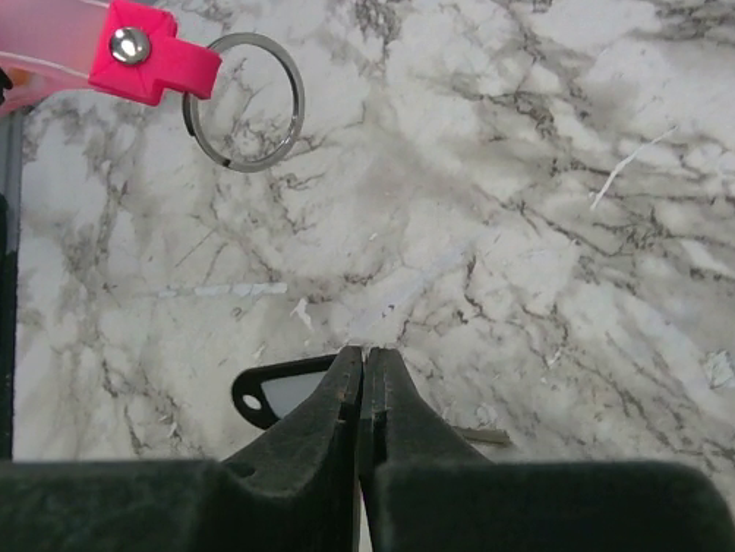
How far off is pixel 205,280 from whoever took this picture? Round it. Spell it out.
thirty centimetres

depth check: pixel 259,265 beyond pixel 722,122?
yes

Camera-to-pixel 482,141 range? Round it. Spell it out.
twenty-five centimetres

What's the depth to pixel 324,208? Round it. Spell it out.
twenty-eight centimetres

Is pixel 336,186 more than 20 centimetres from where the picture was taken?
yes

